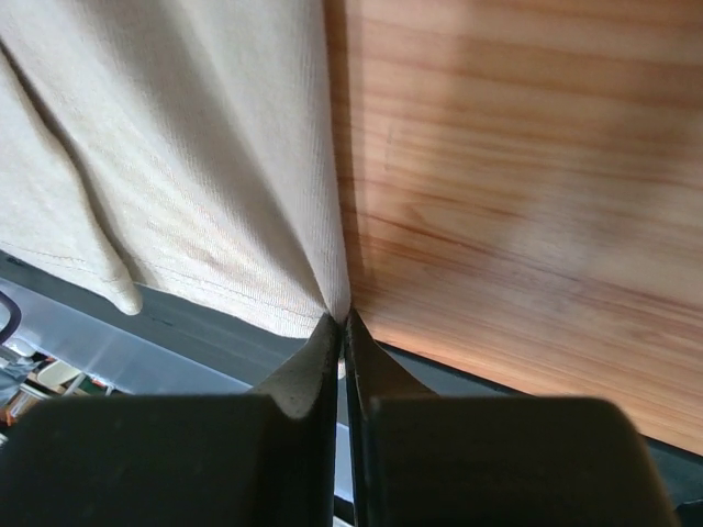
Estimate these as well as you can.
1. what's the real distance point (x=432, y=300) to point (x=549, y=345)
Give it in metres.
I get 0.034 metres.
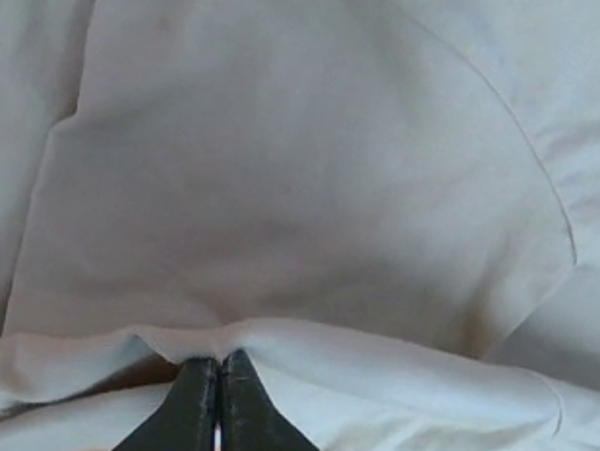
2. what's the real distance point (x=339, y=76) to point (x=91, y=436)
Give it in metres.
I get 0.134 metres.
